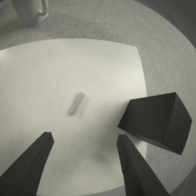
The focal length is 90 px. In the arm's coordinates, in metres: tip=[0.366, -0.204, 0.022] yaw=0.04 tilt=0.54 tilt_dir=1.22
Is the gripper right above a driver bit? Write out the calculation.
Driver bit: pixel (77, 103)
Where the gripper would land: (80, 129)
Offset right in the picture ≈ -0.005 m
Offset up in the picture ≈ 0.040 m
Picture right, in the arm's axes = (cos(yaw), sin(yaw)) = (cos(0.04), sin(0.04)) = (0.999, 0.040)
Picture up, in the arm's axes = (-sin(yaw), cos(yaw)) = (-0.040, 0.999)
Move = offset right × picture right + offset up × picture up = -0.005 × (0.999, 0.040) + 0.040 × (-0.040, 0.999) = (-0.007, 0.040) m
Target = tip + move = (0.366, -0.204) + (-0.007, 0.040) = (0.359, -0.164) m
Length of the move = √((-0.007)² + 0.040²) = 0.041 m
Lined up (within 0.02 m)? 0.041 ≥ 0.02, so no
